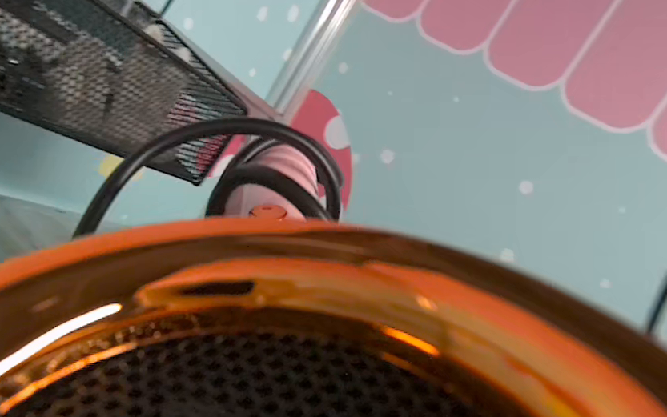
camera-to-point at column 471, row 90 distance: 0.768 m
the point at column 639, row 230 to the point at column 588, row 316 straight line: 0.699 m
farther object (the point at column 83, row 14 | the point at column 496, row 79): The point at column 496, row 79
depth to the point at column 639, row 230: 0.682 m
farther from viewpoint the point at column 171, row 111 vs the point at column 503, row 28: The point at column 503, row 28
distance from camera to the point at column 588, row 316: 0.057 m
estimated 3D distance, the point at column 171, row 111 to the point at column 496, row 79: 0.484 m
